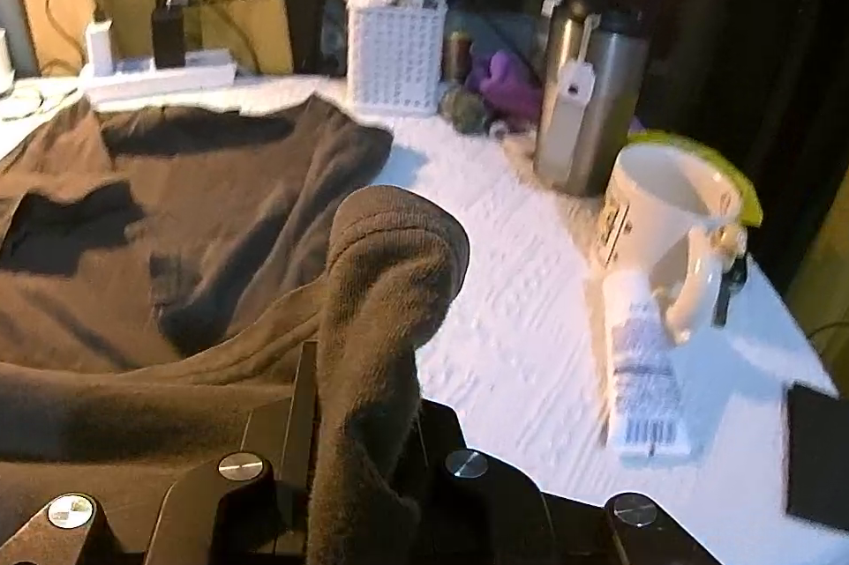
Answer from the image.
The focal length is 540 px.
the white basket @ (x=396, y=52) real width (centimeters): 9.5
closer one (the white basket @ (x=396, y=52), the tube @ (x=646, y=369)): tube
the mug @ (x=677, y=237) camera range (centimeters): 29.7
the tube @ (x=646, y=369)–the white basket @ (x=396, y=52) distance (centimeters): 38.9
